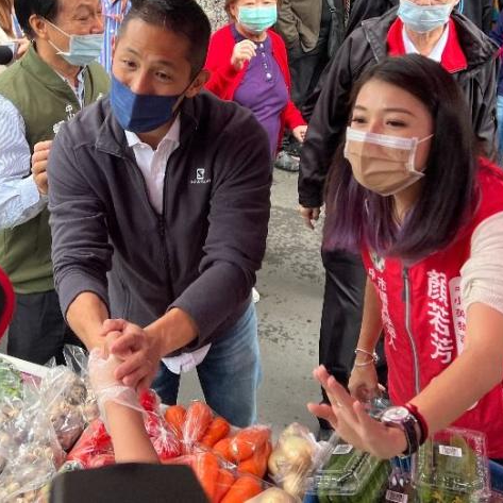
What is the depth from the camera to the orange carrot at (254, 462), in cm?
153.7
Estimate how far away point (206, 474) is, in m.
1.471
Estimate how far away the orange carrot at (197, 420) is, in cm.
165.5
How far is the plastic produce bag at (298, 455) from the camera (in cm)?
152.4
